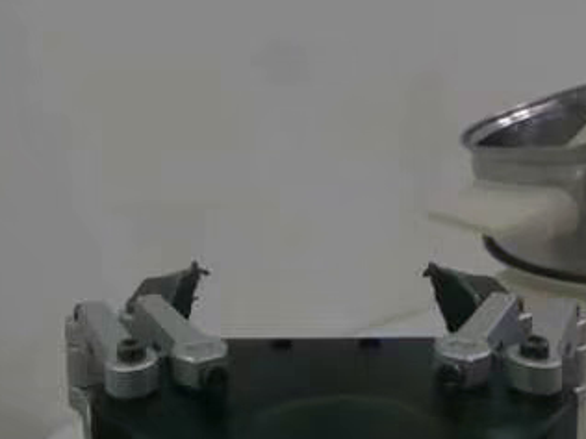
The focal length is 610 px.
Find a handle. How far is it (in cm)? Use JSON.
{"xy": [522, 213], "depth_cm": 30.7}
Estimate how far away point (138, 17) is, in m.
0.662
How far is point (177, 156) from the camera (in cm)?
68.4
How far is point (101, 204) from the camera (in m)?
0.685
